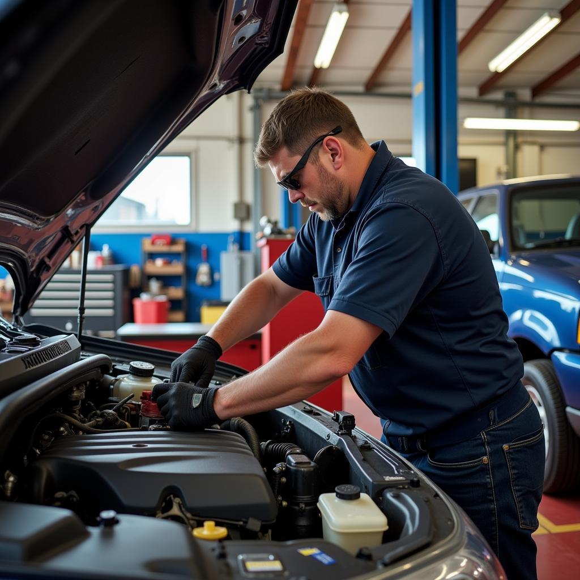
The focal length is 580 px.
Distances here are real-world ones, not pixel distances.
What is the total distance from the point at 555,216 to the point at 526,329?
0.89 meters

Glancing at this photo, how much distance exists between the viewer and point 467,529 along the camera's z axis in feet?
3.03

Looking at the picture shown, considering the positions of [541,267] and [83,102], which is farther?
[541,267]

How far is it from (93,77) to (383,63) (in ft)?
27.0

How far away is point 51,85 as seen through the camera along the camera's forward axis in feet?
3.14

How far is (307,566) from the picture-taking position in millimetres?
785

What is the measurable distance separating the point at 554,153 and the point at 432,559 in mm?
10242

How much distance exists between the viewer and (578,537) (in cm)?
239

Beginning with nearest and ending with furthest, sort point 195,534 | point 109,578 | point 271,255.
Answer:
point 109,578 < point 195,534 < point 271,255

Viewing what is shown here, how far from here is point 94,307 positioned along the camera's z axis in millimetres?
7887

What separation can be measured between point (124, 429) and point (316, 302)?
2.74 metres

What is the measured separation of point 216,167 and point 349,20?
10.4ft

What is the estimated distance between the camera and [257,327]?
1954mm

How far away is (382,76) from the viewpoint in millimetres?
9141

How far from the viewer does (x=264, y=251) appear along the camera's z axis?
4.34 m

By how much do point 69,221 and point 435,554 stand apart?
137 centimetres

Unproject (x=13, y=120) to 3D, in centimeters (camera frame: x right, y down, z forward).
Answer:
(-41, -25, 86)

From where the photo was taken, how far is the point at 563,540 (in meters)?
2.36

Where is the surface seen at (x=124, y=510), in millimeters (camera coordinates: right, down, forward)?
(-272, 364, 950)

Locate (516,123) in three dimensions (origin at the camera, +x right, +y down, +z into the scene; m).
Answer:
(3.37, -2.48, 8.57)

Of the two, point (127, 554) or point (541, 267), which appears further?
point (541, 267)

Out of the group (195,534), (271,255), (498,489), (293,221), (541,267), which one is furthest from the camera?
(293,221)
